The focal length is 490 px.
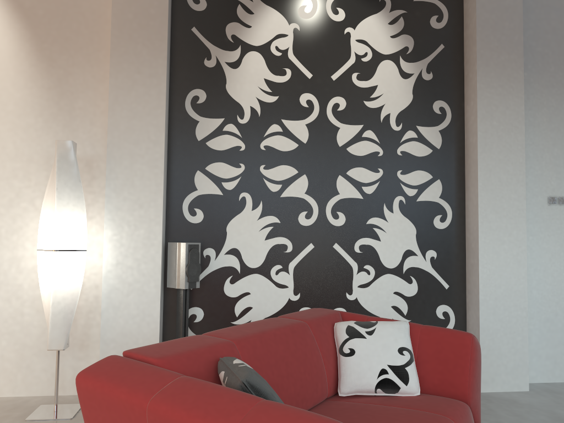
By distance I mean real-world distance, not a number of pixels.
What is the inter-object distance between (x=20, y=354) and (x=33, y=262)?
66cm

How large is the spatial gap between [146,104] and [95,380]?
240cm

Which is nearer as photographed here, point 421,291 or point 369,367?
point 369,367

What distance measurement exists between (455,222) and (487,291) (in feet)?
1.95

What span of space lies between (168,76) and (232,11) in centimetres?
74

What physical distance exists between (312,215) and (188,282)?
109 centimetres

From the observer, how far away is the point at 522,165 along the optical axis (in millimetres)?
3871

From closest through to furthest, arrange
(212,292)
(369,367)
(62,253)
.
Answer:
(369,367) < (62,253) < (212,292)

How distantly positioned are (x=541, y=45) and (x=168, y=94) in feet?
10.4

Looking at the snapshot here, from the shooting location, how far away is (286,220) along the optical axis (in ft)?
12.5

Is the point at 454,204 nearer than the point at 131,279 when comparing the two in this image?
No

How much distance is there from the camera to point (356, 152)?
3907mm

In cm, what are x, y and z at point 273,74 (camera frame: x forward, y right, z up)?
(386, -7, 109)

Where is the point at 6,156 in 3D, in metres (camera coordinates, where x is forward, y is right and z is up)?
(3.57, -2.01, 0.40)

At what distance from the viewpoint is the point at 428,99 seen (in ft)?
13.2

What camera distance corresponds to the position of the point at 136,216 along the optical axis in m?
3.47

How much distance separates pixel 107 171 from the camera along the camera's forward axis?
136 inches

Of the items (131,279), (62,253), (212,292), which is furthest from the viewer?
(212,292)

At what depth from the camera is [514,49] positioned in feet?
12.9

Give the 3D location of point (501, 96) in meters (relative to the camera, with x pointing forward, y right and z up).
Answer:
(3.88, 1.74, 0.91)

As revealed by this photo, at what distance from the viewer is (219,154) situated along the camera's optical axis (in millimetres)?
3766

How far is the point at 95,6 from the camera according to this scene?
371 cm
